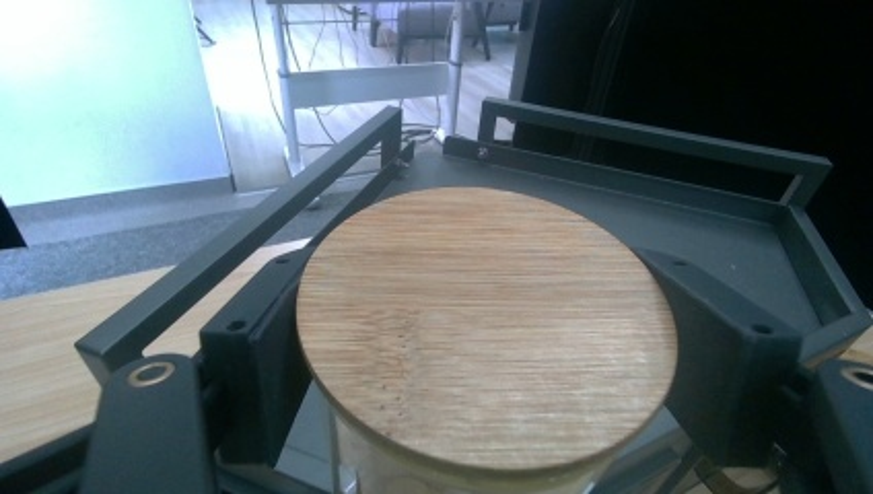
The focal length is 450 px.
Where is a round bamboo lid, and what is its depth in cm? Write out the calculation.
Position in the image: (486, 328)
Opposite edges: (300, 298), (673, 360)
Size in the image = sqrt((673 - 300)^2 + (360 - 298)^2) = 378 px
True size: about 6.3 cm
Depth = focal length * true size / size in the image = 450 * 6.3 / 378 = 7.5 cm
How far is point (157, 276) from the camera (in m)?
0.386
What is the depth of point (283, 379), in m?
0.075
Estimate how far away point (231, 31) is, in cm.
311.7
